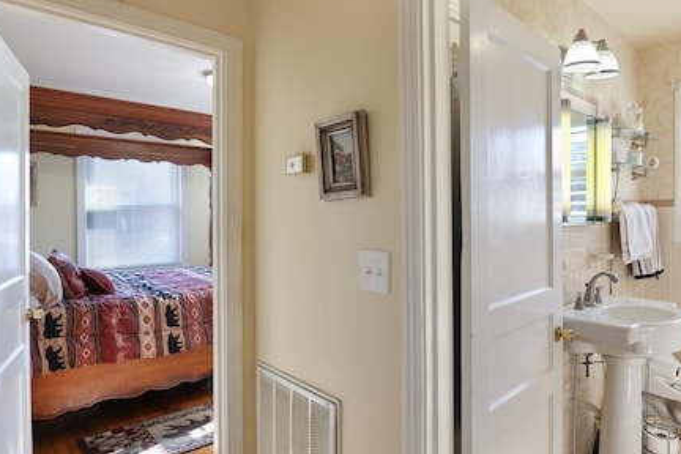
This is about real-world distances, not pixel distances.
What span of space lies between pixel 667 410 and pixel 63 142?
545cm

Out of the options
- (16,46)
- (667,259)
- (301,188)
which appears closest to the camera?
(301,188)

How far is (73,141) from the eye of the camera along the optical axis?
4768mm

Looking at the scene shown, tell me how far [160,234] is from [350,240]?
15.9ft

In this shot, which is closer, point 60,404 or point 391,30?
point 391,30

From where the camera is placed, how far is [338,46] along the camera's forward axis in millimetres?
1512

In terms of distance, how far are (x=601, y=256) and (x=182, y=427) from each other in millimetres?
2799

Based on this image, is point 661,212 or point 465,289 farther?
point 661,212

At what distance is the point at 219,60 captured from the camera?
1922mm

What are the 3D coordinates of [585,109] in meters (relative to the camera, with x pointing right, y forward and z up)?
(1.27, 2.15, 0.61)

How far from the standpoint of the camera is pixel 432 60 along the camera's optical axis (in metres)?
1.20

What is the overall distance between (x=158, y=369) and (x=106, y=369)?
32 cm

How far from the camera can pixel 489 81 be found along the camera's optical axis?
1.31 meters

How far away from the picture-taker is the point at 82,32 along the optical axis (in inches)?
116

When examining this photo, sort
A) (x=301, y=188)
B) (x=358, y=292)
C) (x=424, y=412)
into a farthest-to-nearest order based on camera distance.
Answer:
1. (x=301, y=188)
2. (x=358, y=292)
3. (x=424, y=412)

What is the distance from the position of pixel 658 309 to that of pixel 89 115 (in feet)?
15.5

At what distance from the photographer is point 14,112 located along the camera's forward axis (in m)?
2.08

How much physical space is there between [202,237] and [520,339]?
16.9 feet

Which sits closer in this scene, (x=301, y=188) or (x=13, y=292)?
(x=301, y=188)

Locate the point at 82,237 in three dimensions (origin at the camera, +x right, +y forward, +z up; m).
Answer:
(-2.76, 5.24, -0.11)

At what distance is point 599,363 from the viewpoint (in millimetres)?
2207

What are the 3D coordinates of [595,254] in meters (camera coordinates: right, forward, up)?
(1.36, 2.22, -0.15)

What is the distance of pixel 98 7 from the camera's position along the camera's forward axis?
163 centimetres
